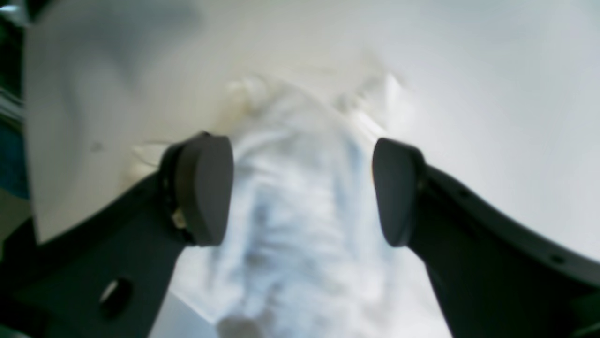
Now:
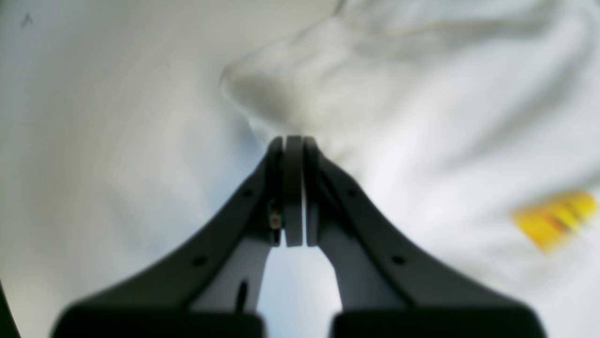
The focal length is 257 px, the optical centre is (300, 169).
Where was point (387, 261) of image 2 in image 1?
on the gripper
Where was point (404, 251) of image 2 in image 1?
on the gripper
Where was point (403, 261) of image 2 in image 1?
on the gripper
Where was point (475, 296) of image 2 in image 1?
on the gripper
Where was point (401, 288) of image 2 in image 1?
on the gripper
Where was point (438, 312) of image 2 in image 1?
on the gripper
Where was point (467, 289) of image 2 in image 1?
on the gripper
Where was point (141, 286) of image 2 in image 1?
on the gripper
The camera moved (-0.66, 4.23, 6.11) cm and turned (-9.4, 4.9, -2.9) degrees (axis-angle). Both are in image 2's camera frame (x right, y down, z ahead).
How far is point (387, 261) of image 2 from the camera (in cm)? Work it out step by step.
In image 1: it moves with the camera, so can't triangulate
Depth by eye ≈ 5.8 cm
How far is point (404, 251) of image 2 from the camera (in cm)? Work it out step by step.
In image 1: it moves with the camera, so can't triangulate
Depth by eye ≈ 6.1 cm
